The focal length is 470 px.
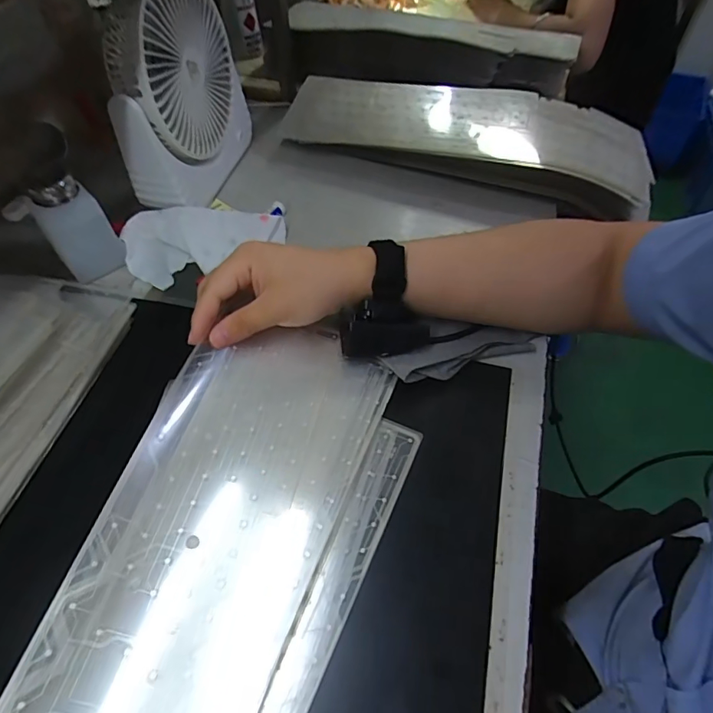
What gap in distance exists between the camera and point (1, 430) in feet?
1.121

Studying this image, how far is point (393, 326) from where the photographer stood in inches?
15.01

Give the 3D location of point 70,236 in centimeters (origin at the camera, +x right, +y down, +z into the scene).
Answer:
(-27.5, -11.5, 44.8)

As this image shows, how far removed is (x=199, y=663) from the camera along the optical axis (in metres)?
0.266

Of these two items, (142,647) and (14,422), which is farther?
(14,422)

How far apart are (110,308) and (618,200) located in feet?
1.770

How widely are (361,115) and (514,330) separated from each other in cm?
35.9

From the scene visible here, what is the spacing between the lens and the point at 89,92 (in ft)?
1.991

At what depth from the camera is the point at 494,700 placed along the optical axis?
0.866ft

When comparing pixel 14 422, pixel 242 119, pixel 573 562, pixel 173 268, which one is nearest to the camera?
pixel 14 422

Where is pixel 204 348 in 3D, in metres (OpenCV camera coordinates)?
(-0.118, -0.006, 0.361)

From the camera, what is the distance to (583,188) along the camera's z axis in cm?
51.6

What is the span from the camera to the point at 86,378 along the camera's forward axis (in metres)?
0.383

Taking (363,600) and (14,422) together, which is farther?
(14,422)

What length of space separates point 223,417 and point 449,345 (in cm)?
19.7

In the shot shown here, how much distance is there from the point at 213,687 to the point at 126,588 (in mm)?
76

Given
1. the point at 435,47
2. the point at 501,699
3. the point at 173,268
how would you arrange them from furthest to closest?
the point at 435,47 > the point at 173,268 > the point at 501,699

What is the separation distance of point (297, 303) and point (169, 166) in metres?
0.236

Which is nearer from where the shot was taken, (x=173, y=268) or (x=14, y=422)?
(x=14, y=422)

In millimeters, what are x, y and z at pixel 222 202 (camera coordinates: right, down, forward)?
(-161, -185, 561)

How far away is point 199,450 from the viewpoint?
332mm

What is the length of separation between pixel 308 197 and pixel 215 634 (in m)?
0.474

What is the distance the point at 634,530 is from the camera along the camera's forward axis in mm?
537
